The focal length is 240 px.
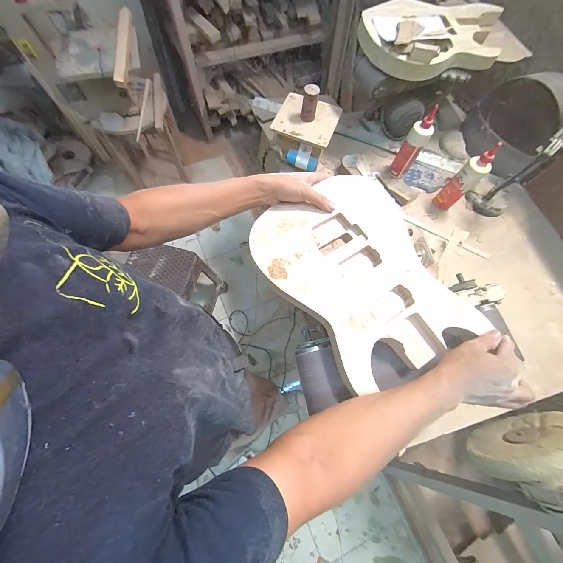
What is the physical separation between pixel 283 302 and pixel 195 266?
571mm

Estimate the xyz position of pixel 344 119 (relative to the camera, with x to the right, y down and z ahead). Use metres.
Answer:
(0.262, -0.676, 1.015)

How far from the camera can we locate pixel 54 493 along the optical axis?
0.399 ft

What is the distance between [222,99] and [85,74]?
77.7 cm

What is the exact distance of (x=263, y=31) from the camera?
142.7 centimetres

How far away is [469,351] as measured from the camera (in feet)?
1.199

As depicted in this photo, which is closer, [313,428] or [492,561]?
[313,428]

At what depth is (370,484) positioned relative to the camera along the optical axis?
1.155m

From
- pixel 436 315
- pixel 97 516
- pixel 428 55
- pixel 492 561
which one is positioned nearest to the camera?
pixel 97 516

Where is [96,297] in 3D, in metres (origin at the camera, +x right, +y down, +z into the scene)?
(-0.157, 0.014, 0.208)

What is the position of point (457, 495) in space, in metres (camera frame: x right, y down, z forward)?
(0.563, 0.684, 0.781)

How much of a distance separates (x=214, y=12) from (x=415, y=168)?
4.081ft

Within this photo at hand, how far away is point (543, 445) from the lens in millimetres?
530

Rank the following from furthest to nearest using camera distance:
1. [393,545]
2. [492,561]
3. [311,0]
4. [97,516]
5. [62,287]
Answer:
[311,0], [393,545], [492,561], [62,287], [97,516]

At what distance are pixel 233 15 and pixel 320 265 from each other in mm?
1523

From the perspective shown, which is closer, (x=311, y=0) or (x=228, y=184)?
(x=228, y=184)

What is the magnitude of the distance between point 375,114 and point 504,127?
1.866 feet

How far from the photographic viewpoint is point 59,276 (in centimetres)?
18.8

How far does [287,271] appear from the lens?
0.420 metres

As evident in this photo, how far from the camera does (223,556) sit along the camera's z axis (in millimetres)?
169

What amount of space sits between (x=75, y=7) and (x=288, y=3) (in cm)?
110.8

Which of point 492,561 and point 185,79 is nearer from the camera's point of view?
point 492,561

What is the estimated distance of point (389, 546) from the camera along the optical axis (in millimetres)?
1046
